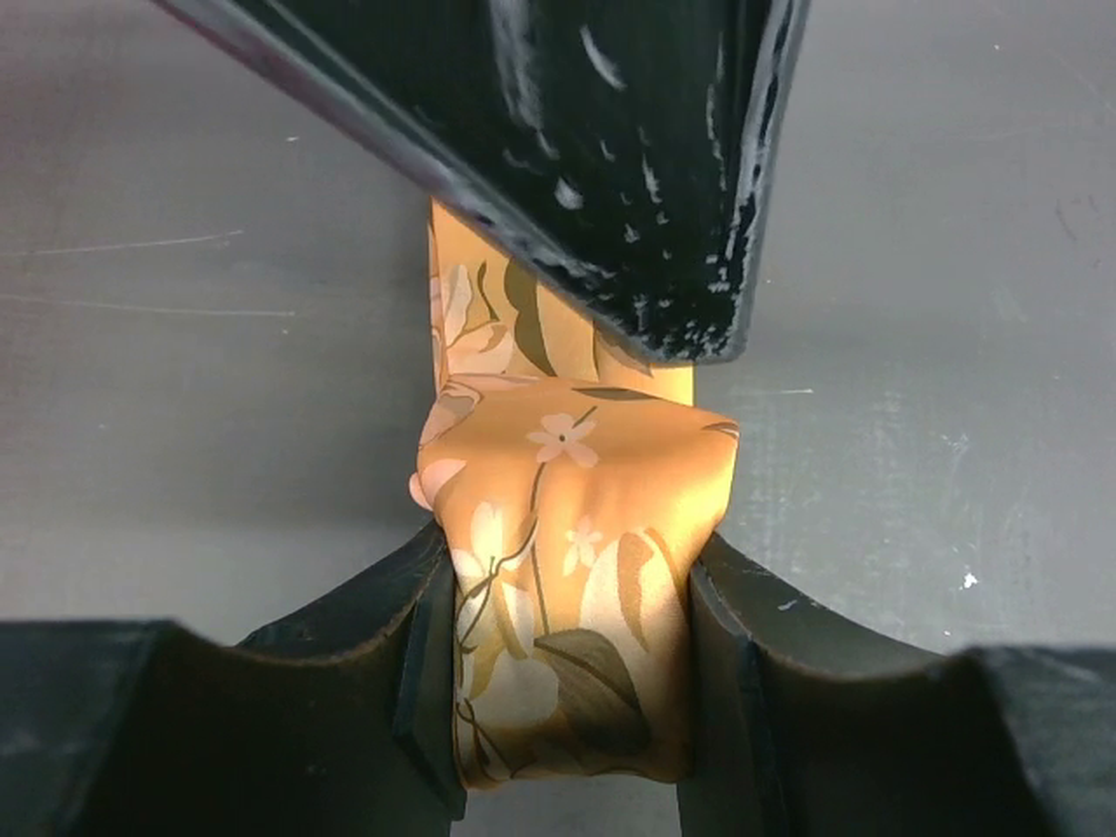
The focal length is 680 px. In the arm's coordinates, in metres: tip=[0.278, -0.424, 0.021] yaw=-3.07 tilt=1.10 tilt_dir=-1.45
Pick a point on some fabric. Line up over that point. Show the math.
Fabric: at (576, 480)
Going straight down, the gripper lands at: (571, 507)
Error right in the image ≈ 0.006 m
Error up in the image ≈ -0.001 m
Image right, in the arm's axes = (cos(yaw), sin(yaw)) = (cos(-3.07), sin(-3.07)) = (-0.997, -0.072)
Image up, in the arm's axes = (-sin(yaw), cos(yaw)) = (0.072, -0.997)
Move = error right × image right + error up × image up = 0.006 × (-0.997, -0.072) + (-0.001) × (0.072, -0.997) = (-0.006, 0.001) m
New position = tip + move = (0.278, -0.424) + (-0.006, 0.001) = (0.272, -0.423) m
Length of the move = √((-0.006)² + 0.001²) = 0.006 m
Lined up before the move (within 0.02 m)? 0.006 < 0.02, so yes
